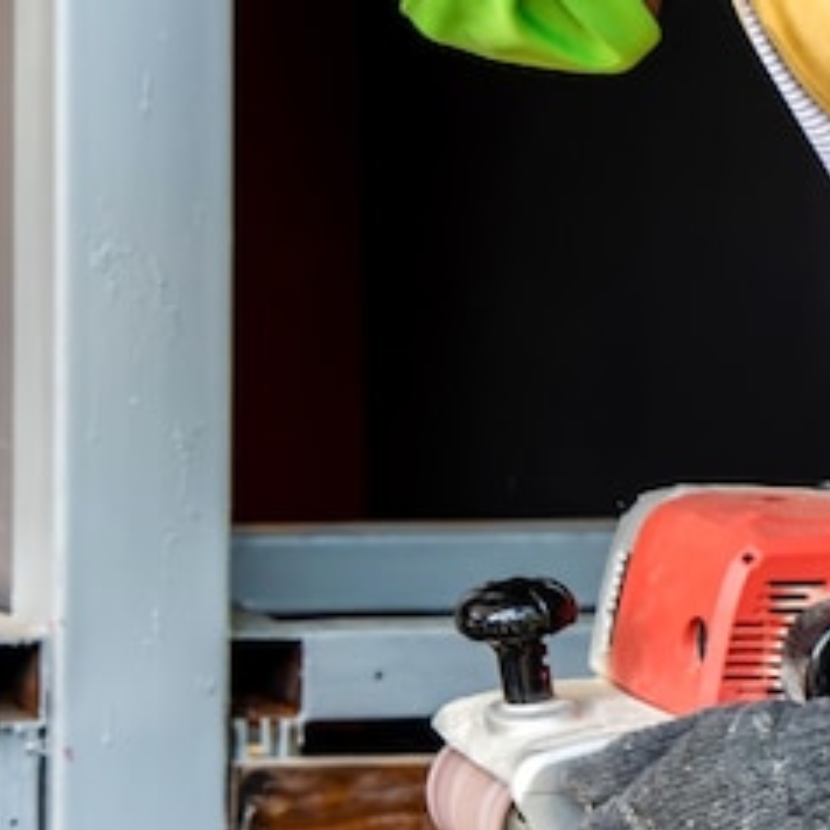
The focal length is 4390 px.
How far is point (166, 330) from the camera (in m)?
2.39
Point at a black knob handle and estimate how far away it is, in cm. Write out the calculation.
Position in the image: (520, 632)
Endpoints: (506, 579), (534, 702)
Span in the image = sqrt((534 - 506)**2 + (702 - 579)**2) = 126 px
True span ~ 5.5 cm
Depth = focal length * true span / span in the image = 4390 * 5.5 / 126 = 191.6 cm
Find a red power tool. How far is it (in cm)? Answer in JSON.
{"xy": [800, 642], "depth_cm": 186.9}
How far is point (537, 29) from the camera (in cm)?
191.8
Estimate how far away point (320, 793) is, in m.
2.45
